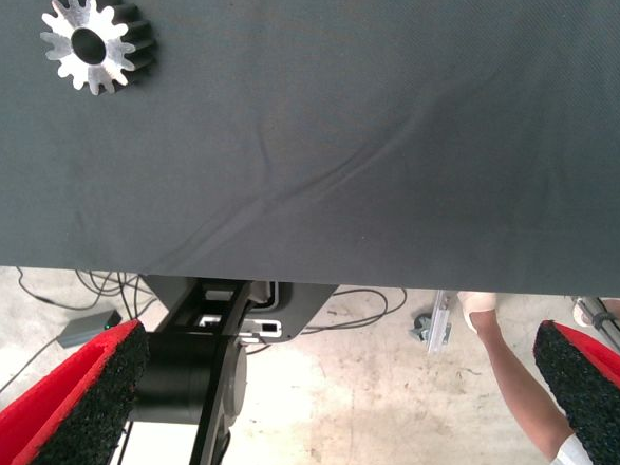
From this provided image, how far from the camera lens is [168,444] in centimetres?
50.6

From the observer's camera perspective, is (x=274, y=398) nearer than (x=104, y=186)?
No

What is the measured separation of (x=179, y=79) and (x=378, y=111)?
10.5 cm

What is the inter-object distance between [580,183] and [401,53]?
0.424 feet

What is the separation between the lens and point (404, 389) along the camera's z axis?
183.0 centimetres

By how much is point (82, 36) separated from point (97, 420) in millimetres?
175

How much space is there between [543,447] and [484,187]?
109.5 cm

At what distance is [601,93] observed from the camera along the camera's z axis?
0.21m

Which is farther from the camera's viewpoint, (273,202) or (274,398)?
(274,398)

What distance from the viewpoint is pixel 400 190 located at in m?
0.24

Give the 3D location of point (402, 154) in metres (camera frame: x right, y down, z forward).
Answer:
(0.052, -0.043, 0.228)

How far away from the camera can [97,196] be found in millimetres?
246

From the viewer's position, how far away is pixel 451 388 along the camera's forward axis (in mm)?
1814

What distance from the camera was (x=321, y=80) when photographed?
20.9cm

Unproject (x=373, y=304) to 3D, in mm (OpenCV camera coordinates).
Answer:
(244, 279, 1570)

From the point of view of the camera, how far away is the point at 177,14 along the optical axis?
194 millimetres

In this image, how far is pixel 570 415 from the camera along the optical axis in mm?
85

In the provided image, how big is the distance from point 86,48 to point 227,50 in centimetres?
6.4

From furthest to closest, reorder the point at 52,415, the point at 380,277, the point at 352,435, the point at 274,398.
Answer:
1. the point at 352,435
2. the point at 274,398
3. the point at 380,277
4. the point at 52,415

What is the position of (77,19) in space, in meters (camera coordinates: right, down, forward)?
(-0.101, -0.092, 0.176)

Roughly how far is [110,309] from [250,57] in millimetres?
1647

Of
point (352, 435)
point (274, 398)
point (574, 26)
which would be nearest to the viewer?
point (574, 26)

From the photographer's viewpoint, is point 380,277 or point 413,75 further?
point 380,277
